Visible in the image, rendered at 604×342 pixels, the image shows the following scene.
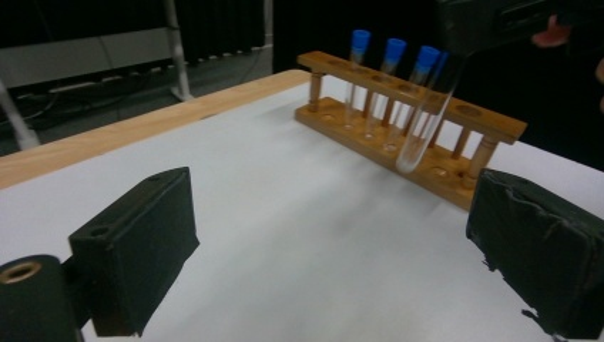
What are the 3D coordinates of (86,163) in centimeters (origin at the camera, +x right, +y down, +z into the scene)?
(-22.1, -0.9, 31.4)

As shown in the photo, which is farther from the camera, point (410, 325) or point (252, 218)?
point (252, 218)

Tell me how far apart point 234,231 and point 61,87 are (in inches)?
79.99

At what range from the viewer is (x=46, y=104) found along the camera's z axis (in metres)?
1.615

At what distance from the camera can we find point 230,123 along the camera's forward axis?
0.397 m

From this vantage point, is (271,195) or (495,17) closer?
(495,17)

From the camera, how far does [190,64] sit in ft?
7.157

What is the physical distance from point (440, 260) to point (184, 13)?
2209 mm

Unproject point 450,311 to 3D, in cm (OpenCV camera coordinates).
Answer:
(10.4, 9.8, 21.5)

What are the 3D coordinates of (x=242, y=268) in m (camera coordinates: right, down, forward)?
(-0.044, 0.072, 0.231)

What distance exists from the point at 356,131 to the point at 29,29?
1738 millimetres

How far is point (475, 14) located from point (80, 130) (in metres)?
1.768

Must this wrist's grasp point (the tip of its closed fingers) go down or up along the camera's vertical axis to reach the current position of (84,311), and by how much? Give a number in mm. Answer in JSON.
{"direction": "down", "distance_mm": 21}

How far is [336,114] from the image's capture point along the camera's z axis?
404 mm

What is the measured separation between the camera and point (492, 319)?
8.33 inches

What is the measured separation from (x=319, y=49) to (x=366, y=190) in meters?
1.046

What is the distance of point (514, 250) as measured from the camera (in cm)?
7.6

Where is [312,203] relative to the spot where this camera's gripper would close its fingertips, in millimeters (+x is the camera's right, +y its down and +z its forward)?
(0, 22, 178)

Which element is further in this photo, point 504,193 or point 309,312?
point 309,312

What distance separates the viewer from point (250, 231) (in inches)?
10.20

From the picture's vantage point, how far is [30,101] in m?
1.626

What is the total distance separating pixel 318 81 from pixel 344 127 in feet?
0.210

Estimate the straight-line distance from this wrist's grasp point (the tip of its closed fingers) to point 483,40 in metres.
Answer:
0.104

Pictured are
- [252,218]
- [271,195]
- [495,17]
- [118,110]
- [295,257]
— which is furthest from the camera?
[118,110]

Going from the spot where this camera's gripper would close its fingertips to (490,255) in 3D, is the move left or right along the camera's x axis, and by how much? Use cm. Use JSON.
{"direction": "right", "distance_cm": 4.2}

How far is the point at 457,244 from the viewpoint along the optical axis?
0.263 metres

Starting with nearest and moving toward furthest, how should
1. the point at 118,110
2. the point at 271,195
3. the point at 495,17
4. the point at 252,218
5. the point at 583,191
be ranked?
the point at 495,17 < the point at 252,218 < the point at 271,195 < the point at 583,191 < the point at 118,110
